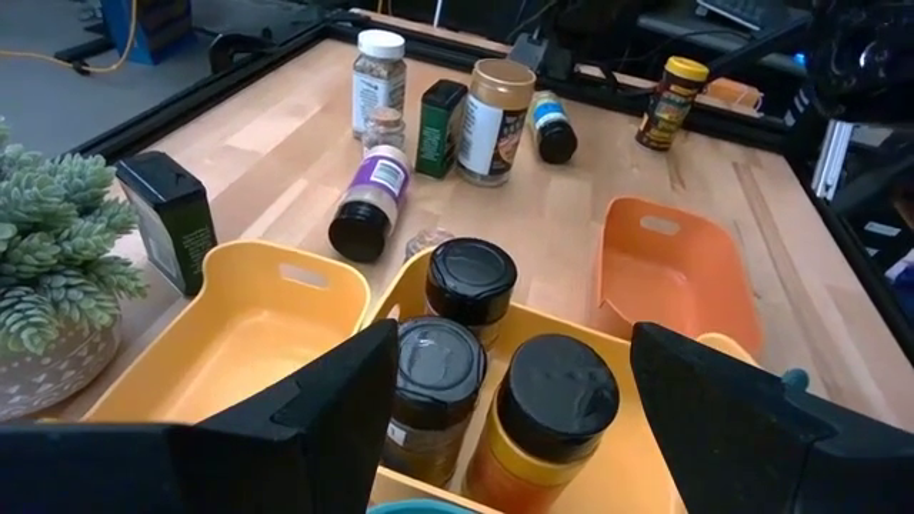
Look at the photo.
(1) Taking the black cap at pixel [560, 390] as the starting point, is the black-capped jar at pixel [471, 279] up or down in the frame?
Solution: Up.
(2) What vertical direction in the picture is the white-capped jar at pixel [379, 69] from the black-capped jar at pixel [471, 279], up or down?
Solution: Up.
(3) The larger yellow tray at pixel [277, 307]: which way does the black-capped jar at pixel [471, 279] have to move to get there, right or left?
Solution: Left.
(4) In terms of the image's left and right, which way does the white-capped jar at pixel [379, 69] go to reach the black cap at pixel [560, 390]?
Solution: Right.
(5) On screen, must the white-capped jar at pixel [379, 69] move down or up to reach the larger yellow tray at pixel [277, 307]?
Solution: Down.
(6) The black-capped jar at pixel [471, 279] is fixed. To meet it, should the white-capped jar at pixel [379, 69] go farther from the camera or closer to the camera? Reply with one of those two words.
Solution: Closer.
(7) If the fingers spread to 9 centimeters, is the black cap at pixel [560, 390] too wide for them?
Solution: No.
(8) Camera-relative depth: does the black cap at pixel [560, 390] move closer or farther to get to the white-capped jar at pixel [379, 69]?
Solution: Farther.
